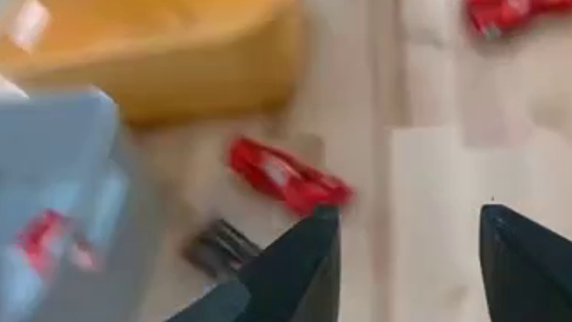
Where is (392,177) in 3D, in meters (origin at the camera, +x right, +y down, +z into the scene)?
(0.064, 0.010, 0.330)

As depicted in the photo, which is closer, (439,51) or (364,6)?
(439,51)

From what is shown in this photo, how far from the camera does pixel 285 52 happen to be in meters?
0.362

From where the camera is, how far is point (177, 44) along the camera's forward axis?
0.332 m

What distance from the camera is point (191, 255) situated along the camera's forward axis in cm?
33.3

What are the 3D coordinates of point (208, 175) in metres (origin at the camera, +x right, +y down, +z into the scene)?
(-0.048, 0.009, 0.372)

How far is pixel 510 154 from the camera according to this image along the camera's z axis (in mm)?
315

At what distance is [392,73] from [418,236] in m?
0.126

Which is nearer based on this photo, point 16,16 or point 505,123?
point 505,123

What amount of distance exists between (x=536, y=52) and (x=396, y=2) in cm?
11.8

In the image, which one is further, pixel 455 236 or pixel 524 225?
pixel 455 236

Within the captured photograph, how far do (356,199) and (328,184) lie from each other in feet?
0.071

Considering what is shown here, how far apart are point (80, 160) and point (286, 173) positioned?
138 millimetres

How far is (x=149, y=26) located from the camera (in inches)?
18.87

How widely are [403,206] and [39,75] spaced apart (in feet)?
0.776

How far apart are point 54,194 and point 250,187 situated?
0.135 metres

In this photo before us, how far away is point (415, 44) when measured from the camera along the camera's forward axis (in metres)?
0.389

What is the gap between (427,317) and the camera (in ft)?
0.907

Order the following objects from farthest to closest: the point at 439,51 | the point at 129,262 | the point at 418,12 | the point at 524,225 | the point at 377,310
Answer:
1. the point at 418,12
2. the point at 439,51
3. the point at 129,262
4. the point at 377,310
5. the point at 524,225

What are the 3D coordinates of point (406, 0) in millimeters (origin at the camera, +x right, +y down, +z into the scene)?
(93, -123, 418)

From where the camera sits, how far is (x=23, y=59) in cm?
41.0

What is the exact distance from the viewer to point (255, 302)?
0.227 feet

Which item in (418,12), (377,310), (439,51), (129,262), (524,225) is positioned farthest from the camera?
(418,12)
